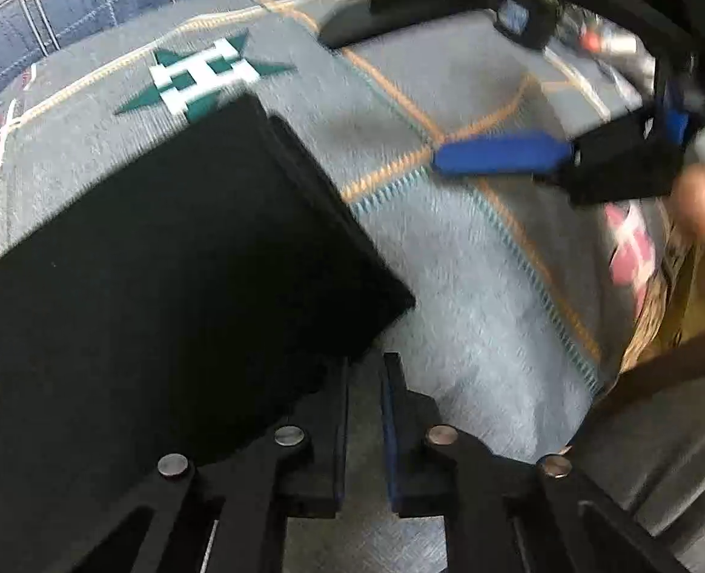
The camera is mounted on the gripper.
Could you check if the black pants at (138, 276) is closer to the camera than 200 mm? yes
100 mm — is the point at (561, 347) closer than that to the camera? no
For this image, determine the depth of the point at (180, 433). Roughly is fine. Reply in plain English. I'd estimate 100 mm.
